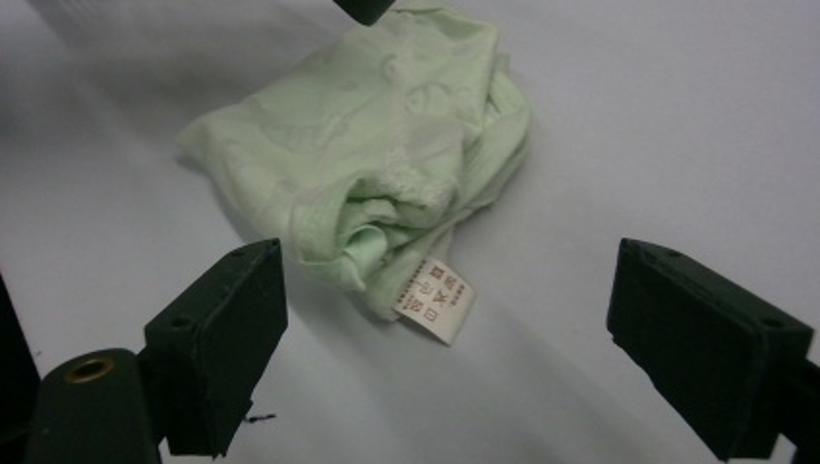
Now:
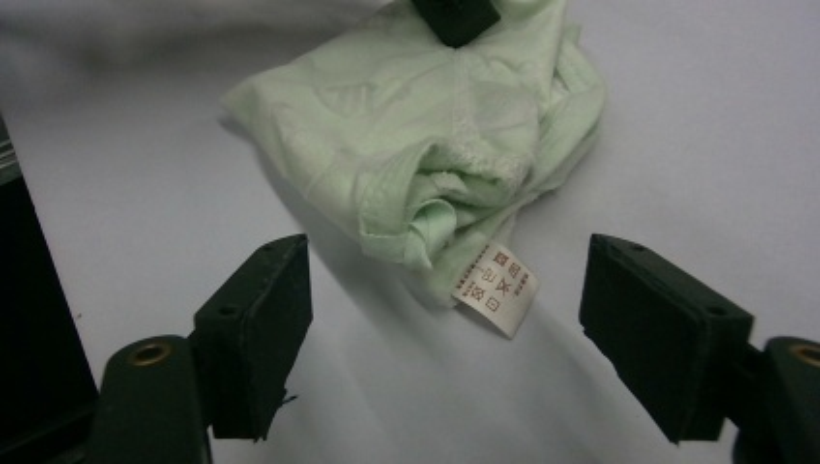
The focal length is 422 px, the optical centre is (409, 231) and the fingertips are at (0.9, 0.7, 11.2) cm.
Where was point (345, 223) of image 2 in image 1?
[287, 251]
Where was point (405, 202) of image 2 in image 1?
[335, 231]
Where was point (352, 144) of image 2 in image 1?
[295, 175]
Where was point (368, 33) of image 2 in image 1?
[312, 73]
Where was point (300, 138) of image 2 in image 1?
[244, 172]
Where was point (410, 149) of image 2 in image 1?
[339, 183]
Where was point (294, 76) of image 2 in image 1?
[242, 114]
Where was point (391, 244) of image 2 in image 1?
[327, 270]
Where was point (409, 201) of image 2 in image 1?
[340, 230]
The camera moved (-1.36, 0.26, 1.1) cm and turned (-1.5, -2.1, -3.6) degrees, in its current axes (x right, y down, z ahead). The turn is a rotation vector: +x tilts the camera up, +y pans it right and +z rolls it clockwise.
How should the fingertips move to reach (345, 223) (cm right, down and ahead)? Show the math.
Same point in image 1: (287, 251)
Lens distortion: small
Corrected for the turn = (287, 251) rotated by (1.5, 2.1, 3.6) degrees = (303, 233)
Parallax in x = 303 - 345 = -42 px
Pixels from centre = 303 - 409 = -106 px
Depth = (focal length * move right - pixels from centre * move ahead) / parallax = (422 * (-1.36) - (-106) * 1.1) / (-42) = (-573.92 - (-116.6)) / (-42) = -457.32 / (-42) = 10.9 cm
Right of the camera = (x - centre x) * depth / focal length = (345 - 409) * 10.9 / 422 = -1.7 cm
Down from the camera = (y - centre y) * depth / focal length = (223 - 231) * 10.9 / 422 = -0.2 cm
Offset = (right, down, depth) - fingertips = (-1.7, -0.2, 10.9) - (0.9, 0.7, 11.2) = (-2.6, -0.9, -0.3) cm
Would closing now pinch that exact spot? maybe
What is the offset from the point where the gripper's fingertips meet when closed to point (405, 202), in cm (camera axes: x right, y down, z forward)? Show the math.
Same point in image 1: (335, 231)
Lens distortion: small
Corrected for the turn = (335, 231) rotated by (1.5, 2.1, 3.6) degrees = (351, 216)
Parallax in x = 351 - 405 = -54 px
Pixels from centre = 351 - 409 = -58 px
Depth = (focal length * move right - pixels from centre * move ahead) / parallax = (422 * (-1.36) - (-58) * 1.1) / (-54) = (-573.92 - (-63.8)) / (-54) = -510.12 / (-54) = 9.4 cm
Right of the camera = (x - centre x) * depth / focal length = (405 - 409) * 9.4 / 422 = -0.1 cm
Down from the camera = (y - centre y) * depth / focal length = (202 - 231) * 9.4 / 422 = -0.6 cm
Offset = (right, down, depth) - fingertips = (-0.1, -0.6, 9.4) - (0.9, 0.7, 11.2) = (-1.0, -1.3, -1.8) cm
Would closing now pinch that exact spot? maybe
